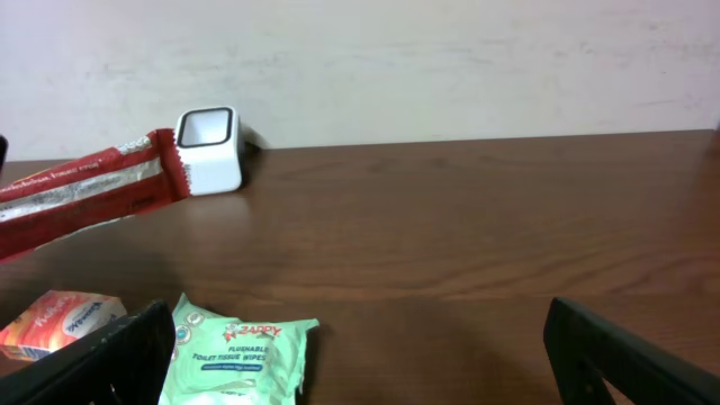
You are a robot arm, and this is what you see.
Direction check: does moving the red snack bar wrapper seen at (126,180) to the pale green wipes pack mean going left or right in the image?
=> right
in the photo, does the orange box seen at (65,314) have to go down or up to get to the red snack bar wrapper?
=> up
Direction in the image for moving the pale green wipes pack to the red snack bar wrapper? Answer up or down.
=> up
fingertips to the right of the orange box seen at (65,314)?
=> yes
